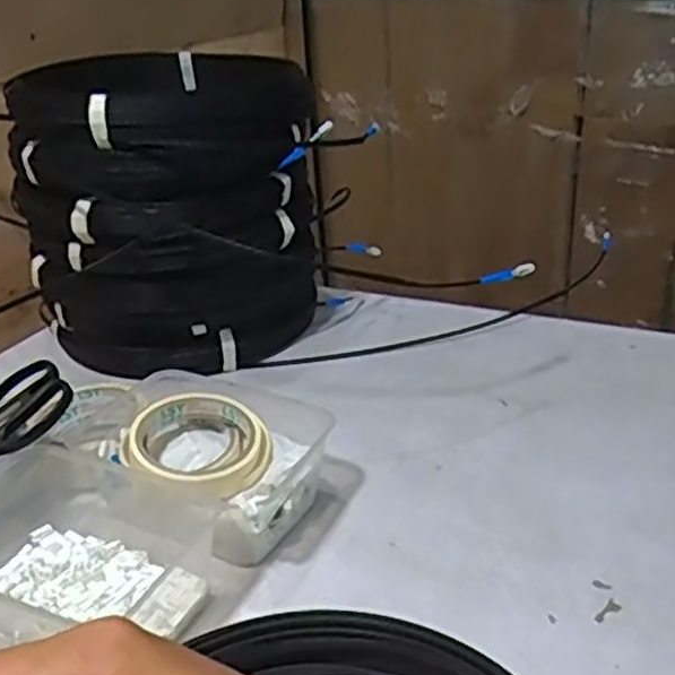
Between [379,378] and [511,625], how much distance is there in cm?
32.2

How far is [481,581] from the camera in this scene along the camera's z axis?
52.3 cm

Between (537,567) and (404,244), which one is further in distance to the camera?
(404,244)

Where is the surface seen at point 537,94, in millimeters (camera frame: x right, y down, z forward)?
(320, -388, 1295)

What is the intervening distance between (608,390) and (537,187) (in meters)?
0.734

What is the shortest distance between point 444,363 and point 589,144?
692mm

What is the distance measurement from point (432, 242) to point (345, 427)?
35.10 inches

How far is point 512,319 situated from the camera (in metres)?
0.865

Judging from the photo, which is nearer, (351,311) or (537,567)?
(537,567)

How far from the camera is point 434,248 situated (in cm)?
152.3

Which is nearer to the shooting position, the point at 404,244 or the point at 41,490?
the point at 41,490

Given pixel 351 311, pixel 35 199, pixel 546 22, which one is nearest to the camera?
pixel 35 199

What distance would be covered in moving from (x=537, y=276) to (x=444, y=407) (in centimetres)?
78.1

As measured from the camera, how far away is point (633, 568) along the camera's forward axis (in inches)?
20.61

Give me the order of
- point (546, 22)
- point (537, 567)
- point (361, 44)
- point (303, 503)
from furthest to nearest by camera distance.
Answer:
point (361, 44) → point (546, 22) → point (303, 503) → point (537, 567)

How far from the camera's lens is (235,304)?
76.6 cm

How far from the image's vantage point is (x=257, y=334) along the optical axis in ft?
2.607

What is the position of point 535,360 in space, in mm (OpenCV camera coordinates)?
(193, 22, 782)

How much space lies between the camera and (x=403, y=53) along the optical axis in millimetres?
1381

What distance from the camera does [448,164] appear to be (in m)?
1.434

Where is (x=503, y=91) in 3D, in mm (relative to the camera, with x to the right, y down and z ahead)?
(272, -402, 1326)

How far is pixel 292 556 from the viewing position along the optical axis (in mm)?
565

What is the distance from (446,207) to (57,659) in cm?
132.8
